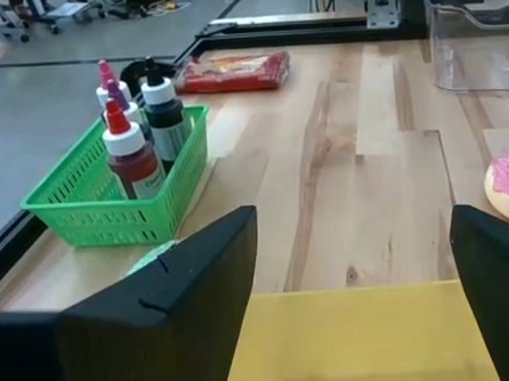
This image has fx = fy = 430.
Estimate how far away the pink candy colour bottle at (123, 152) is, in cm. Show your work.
Physical span: about 3.0 cm
Edges: (108, 160), (146, 141)
Apparent span = sqrt((146 - 108)^2 + (160 - 141)^2) = 42 px
Depth = focal length * physical span / apparent span = 430 * 3.0 / 42 = 30.7 cm
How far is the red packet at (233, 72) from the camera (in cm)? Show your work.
Physical span: about 15.2 cm
Edges: (179, 77), (288, 69)
Apparent span = sqrt((288 - 179)^2 + (77 - 69)^2) = 109 px
Depth = focal length * physical span / apparent span = 430 * 15.2 / 109 = 60.0 cm
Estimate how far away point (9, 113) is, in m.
2.616
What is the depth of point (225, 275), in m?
0.080
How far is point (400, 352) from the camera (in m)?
0.243
